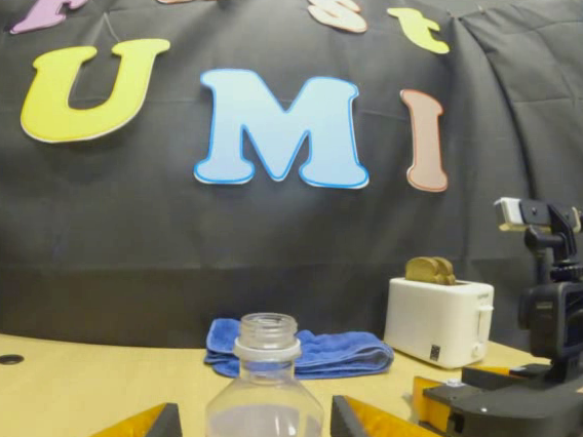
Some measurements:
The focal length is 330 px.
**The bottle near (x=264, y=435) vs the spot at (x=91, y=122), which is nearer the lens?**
The bottle near (x=264, y=435).

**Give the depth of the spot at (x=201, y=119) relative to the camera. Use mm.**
645 mm.

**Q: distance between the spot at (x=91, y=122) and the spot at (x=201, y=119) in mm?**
238 mm.

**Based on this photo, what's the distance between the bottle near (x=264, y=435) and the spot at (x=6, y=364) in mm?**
587 mm.

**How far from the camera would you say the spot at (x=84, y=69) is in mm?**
595 mm.

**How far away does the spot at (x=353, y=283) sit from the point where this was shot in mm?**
673 mm.

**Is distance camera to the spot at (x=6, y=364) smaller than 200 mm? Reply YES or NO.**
NO.

